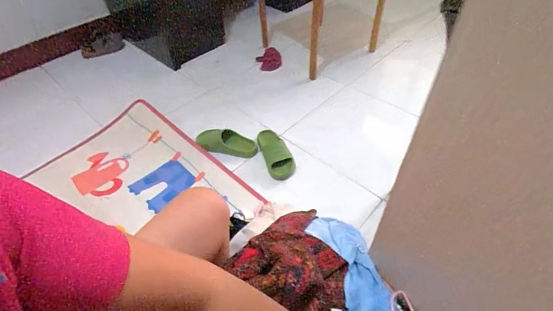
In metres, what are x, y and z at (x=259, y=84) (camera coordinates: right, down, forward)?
(-0.092, -0.386, 1.668)

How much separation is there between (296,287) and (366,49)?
4.933 feet

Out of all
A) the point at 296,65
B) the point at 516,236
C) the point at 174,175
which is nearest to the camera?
the point at 516,236

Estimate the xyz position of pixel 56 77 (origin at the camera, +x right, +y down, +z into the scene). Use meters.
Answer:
(-0.948, -0.338, 1.312)

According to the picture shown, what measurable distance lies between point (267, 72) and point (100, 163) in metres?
0.894

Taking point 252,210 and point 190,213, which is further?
point 252,210

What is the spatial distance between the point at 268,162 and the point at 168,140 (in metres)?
0.413

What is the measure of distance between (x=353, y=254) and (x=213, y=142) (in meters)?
0.740

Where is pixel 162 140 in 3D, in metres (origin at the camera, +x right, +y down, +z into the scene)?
(-0.455, -0.060, 1.211)

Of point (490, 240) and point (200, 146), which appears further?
point (200, 146)

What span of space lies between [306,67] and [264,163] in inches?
26.16

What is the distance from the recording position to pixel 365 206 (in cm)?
107.0

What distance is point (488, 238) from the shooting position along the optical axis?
55.4 cm

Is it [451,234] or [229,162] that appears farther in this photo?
[229,162]

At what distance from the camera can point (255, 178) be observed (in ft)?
3.882

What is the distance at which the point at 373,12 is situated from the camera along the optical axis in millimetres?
1604

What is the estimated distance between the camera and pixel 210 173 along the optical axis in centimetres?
114.1

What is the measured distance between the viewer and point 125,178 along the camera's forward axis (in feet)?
3.816

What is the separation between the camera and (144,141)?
48.39 inches

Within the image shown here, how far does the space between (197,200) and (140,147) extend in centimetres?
75.5

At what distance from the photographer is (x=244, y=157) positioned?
1182mm

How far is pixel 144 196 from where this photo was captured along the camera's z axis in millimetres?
1107

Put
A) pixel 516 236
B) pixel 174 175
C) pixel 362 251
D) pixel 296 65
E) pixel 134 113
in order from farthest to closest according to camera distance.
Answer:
pixel 296 65
pixel 134 113
pixel 174 175
pixel 362 251
pixel 516 236
